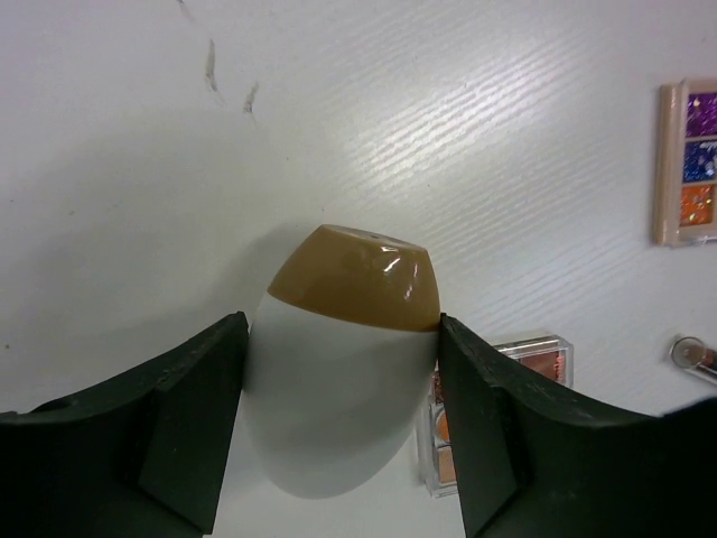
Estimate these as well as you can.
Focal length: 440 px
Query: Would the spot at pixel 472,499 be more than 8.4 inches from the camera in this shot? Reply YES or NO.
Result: NO
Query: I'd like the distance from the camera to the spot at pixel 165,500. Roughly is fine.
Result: Looks like 0.09 metres.
